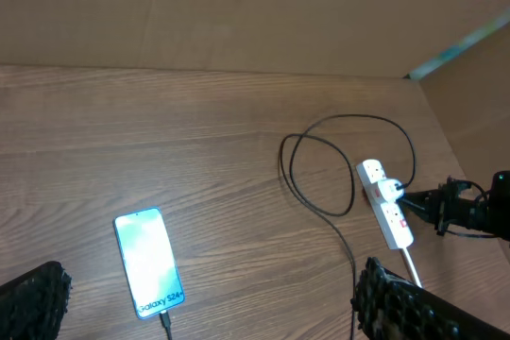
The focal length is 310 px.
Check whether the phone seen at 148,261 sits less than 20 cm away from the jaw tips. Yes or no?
No.
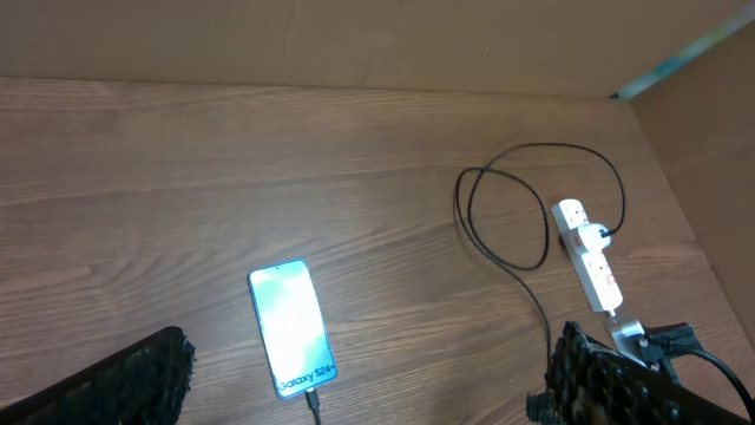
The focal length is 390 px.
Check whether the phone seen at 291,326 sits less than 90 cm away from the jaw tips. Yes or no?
Yes.
